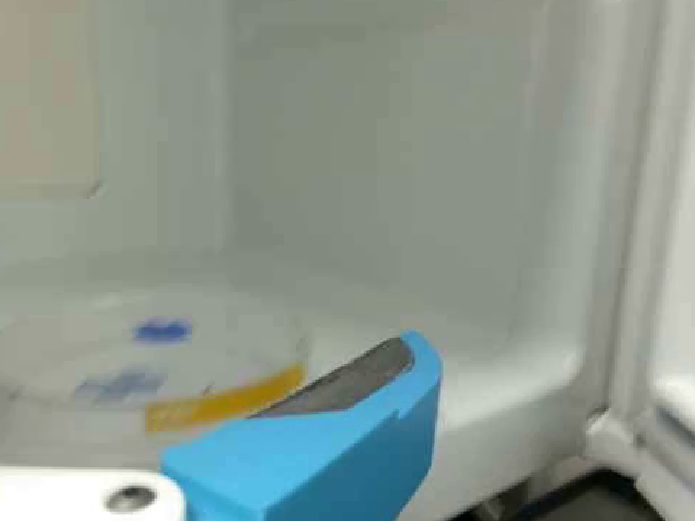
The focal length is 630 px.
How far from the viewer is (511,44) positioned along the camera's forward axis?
240mm

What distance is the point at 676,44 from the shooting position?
0.20m

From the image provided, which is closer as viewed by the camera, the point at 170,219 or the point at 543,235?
the point at 543,235

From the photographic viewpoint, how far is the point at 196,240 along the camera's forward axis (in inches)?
16.50

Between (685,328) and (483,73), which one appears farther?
(483,73)

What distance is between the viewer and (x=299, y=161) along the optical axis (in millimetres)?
358

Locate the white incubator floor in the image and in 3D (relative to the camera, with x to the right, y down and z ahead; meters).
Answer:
(360, 302), at (0.006, 0.021, 0.308)

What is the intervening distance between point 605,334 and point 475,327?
0.05 m

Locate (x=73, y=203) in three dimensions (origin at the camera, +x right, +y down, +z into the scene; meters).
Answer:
(-0.164, -0.034, 0.377)

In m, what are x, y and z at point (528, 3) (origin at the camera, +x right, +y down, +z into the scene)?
(0.065, -0.093, 0.233)

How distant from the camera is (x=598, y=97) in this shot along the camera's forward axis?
8.41 inches

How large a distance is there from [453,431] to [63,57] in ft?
0.99

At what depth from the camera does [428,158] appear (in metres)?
0.28

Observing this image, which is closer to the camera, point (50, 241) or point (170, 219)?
point (50, 241)

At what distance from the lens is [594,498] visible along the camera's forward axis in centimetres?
23.5

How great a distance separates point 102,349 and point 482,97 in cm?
17.6

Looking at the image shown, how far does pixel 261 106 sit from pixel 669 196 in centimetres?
24.8

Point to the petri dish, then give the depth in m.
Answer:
(128, 354), 0.234 m

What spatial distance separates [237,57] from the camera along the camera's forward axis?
0.40 meters
